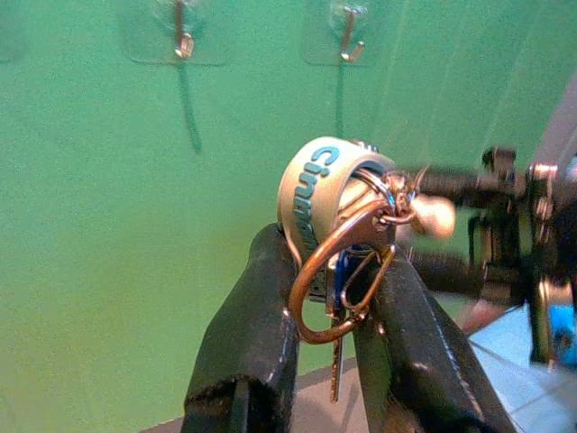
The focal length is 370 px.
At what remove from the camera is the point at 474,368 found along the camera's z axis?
0.061 m

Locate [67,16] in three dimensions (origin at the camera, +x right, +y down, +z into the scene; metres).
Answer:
(-0.100, -0.088, 0.162)

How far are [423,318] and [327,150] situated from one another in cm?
3.9

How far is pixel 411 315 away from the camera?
0.215 ft

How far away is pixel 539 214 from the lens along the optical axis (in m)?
0.143

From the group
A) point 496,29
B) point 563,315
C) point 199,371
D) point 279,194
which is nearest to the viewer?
point 199,371

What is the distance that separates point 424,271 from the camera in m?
0.148

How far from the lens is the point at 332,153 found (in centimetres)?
7.9

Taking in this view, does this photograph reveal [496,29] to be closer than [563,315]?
No

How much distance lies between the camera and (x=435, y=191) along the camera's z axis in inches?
5.91

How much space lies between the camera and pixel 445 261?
151mm

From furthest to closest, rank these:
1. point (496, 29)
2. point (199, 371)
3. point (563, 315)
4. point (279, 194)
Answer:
point (496, 29), point (563, 315), point (279, 194), point (199, 371)

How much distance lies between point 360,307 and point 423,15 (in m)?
0.228

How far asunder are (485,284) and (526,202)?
0.123 ft

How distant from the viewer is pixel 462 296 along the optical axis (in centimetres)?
15.5

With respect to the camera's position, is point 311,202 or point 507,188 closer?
point 311,202

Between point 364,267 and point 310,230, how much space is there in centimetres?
1.4

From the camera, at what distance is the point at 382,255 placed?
0.264 feet

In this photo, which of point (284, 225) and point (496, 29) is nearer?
point (284, 225)

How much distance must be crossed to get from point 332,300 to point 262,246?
0.020m

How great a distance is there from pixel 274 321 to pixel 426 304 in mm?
28

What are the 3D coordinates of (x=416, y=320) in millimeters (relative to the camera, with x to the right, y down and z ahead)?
(22, 19, 65)

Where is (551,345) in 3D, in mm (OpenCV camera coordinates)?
(86, 43, 121)
